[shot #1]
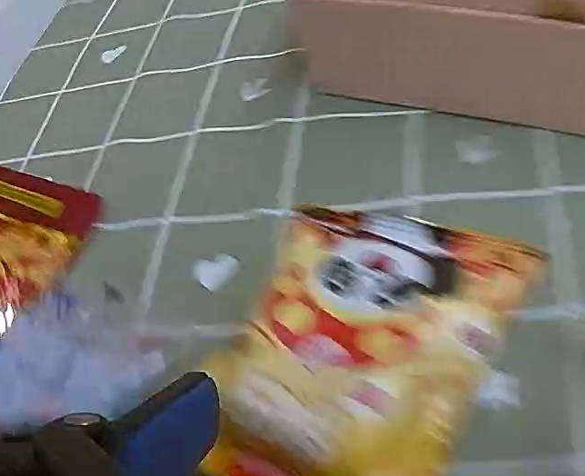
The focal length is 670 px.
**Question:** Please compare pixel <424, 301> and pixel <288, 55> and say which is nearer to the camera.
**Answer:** Pixel <424, 301>

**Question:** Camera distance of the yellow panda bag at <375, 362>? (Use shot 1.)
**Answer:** 177 millimetres

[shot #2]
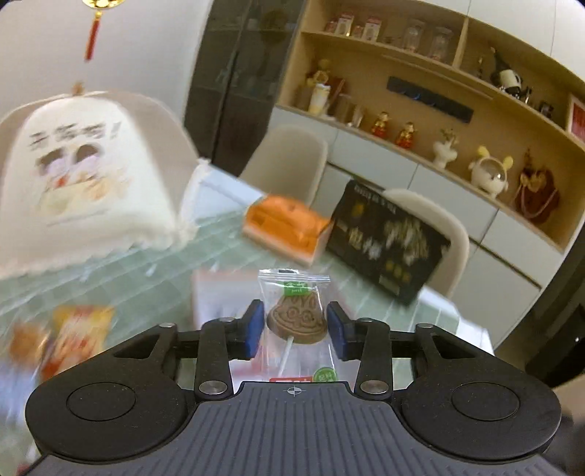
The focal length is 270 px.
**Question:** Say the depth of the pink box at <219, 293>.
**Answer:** 337 millimetres

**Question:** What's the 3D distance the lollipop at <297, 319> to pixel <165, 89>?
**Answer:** 2034 millimetres

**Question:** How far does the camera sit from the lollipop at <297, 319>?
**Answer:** 149 millimetres

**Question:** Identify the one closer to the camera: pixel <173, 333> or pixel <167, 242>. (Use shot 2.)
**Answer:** Pixel <173, 333>

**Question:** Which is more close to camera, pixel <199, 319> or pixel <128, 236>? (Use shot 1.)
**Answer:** Pixel <199, 319>

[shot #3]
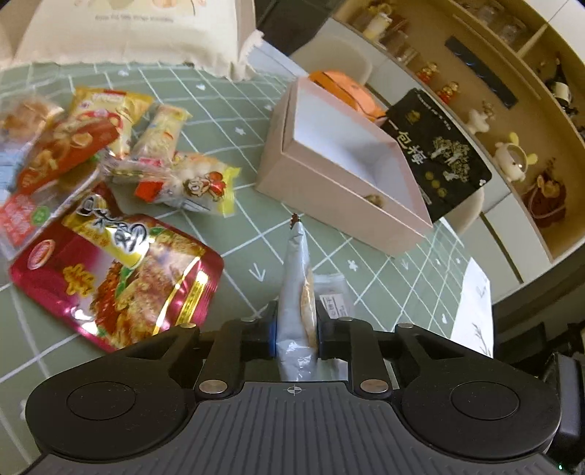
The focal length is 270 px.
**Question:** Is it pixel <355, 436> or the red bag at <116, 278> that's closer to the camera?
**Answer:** Pixel <355, 436>

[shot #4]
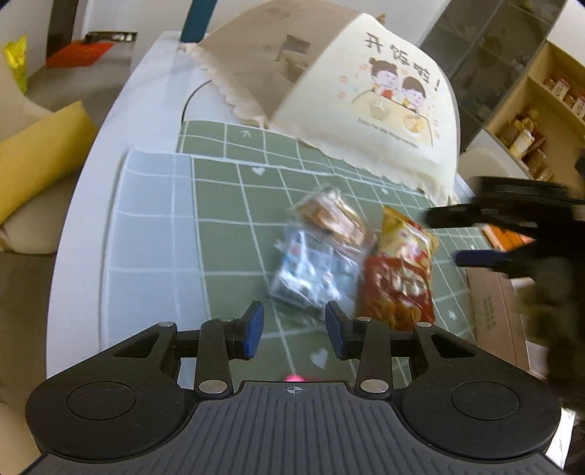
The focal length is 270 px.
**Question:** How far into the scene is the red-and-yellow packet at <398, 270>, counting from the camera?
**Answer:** 237 millimetres

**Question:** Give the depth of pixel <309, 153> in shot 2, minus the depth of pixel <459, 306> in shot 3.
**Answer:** 901 millimetres

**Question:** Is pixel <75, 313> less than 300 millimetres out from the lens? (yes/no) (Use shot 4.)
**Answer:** Yes

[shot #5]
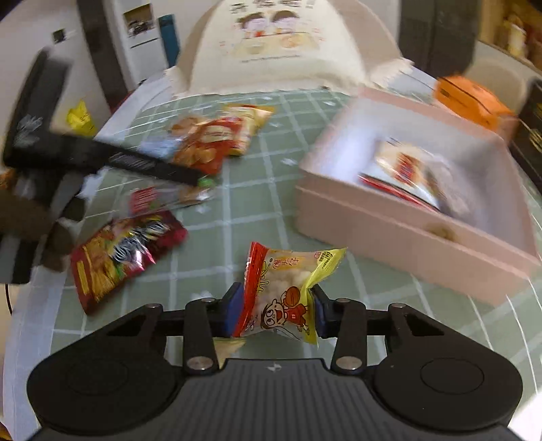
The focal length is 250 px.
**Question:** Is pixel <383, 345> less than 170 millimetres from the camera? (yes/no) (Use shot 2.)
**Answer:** Yes

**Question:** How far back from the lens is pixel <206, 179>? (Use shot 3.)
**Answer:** 195 millimetres

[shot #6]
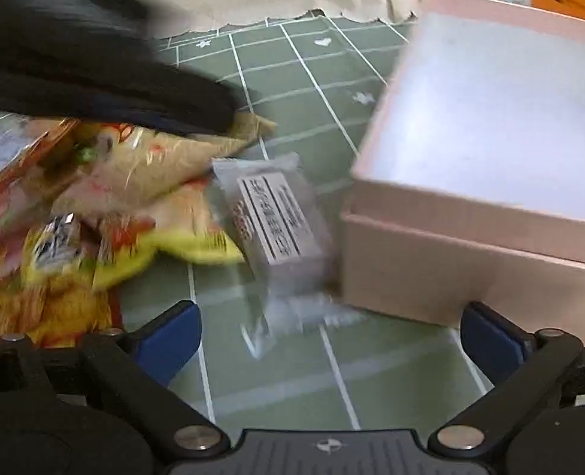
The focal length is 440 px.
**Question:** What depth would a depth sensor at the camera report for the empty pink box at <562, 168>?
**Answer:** 219 millimetres

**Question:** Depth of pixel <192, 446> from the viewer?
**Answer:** 57 millimetres

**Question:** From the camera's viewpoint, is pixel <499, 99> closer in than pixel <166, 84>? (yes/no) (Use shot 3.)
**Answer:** No

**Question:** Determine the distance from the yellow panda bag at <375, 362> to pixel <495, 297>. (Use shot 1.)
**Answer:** 44 millimetres

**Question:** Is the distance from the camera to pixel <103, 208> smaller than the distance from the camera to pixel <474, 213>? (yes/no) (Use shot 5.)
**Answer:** No

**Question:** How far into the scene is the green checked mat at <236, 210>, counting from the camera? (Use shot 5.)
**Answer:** 241 millimetres

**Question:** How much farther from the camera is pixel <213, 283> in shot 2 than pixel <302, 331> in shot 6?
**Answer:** 153 millimetres

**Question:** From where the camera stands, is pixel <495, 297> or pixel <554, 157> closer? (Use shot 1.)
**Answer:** Pixel <495, 297>

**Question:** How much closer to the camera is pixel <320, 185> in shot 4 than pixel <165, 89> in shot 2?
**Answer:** 1259 millimetres

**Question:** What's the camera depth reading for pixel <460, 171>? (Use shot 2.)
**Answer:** 1162 millimetres

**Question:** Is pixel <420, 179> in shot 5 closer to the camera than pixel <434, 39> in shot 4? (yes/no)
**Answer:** Yes

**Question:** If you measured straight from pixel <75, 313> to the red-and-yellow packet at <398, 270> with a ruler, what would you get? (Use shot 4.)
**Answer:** 258 millimetres

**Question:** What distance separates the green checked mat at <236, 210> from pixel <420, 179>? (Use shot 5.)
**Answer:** 190 millimetres

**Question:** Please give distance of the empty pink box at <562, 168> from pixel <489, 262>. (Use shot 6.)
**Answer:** 131 millimetres

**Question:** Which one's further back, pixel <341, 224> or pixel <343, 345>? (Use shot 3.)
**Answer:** Pixel <341, 224>

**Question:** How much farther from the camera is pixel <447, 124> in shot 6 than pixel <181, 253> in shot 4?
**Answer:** 63 millimetres

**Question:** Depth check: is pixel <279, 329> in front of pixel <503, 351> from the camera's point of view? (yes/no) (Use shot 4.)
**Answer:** Yes

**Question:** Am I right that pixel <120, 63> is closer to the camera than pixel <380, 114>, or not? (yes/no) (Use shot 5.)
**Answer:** No

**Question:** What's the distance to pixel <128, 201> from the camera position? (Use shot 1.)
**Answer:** 280 millimetres

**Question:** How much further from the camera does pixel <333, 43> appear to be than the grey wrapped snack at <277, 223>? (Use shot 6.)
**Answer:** 146 millimetres

